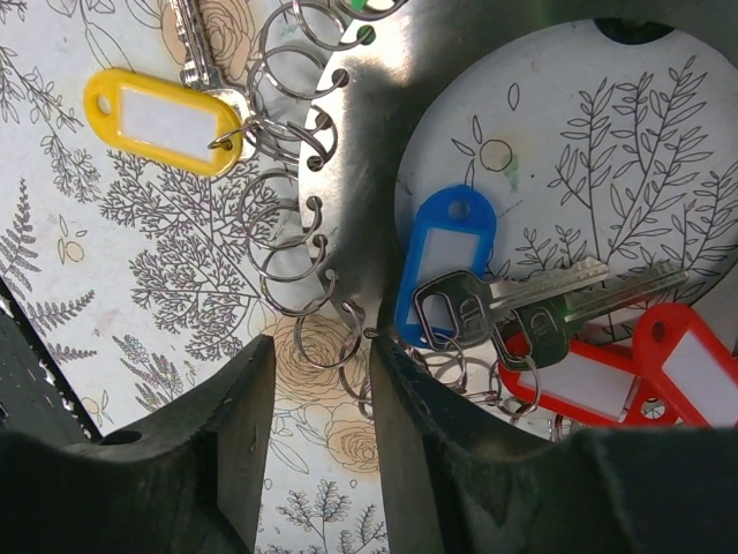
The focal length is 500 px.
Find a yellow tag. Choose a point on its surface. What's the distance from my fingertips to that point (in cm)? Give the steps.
Where the fingertips would meet: at (321, 344), depth ≈ 14.9 cm
Yellow tag: at (155, 118), depth ≈ 14.0 cm
Forward = object depth − fingertip depth = 14.0 − 14.9 = -0.9 cm
Right of the fingertips ≈ -4.7 cm
Down from the fingertips ≈ -6.4 cm
Total distance = √(forward² + right² + down²) = √((-0.9)² + (-4.7)² + (-6.4)²) = 8.0 cm
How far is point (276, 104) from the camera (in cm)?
13.4
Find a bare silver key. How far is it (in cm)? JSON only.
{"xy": [202, 77], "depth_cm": 13.3}
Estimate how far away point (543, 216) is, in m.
0.133
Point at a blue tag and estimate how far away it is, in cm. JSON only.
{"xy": [453, 233], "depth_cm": 13.4}
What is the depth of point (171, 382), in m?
0.192
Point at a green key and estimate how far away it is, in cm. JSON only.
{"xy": [551, 317], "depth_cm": 13.9}
